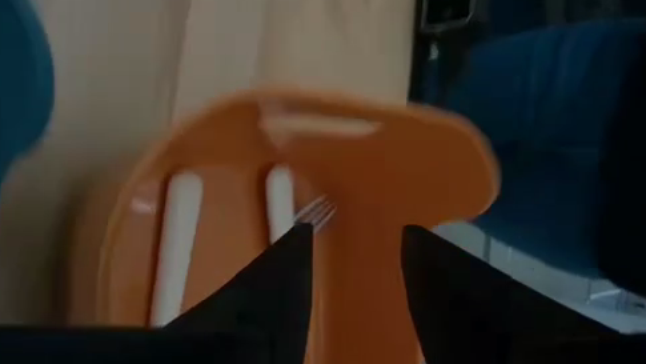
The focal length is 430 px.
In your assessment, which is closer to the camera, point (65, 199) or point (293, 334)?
point (293, 334)

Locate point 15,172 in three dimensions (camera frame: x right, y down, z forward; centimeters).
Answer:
(-13.0, -0.4, 18.0)

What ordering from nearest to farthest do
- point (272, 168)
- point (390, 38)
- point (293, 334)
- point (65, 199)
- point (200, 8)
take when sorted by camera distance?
1. point (293, 334)
2. point (65, 199)
3. point (200, 8)
4. point (272, 168)
5. point (390, 38)

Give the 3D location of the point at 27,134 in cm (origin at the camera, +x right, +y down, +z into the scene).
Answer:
(-7.1, -1.1, 10.2)

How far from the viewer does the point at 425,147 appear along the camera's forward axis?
22.1 cm

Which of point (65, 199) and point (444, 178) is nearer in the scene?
point (65, 199)

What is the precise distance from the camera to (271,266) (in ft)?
0.258

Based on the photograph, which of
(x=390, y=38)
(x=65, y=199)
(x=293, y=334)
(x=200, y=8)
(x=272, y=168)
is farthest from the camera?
(x=390, y=38)

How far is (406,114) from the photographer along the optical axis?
0.194m

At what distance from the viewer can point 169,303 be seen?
21.8 cm

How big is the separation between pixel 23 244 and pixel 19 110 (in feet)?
0.353

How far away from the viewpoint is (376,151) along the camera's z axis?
0.236m

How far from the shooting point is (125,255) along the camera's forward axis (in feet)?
0.688

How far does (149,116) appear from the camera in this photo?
8.58 inches

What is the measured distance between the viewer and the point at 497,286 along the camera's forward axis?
72 mm

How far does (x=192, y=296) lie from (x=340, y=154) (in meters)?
0.112

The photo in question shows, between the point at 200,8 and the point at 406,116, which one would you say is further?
the point at 200,8

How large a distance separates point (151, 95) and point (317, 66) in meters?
0.119

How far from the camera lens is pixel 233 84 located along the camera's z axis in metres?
0.250

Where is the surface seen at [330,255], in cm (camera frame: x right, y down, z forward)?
(0.5, 5.0, 29.8)

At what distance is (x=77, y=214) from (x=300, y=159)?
11.9 cm

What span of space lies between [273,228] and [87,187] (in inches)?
4.12

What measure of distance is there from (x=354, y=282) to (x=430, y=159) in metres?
0.105
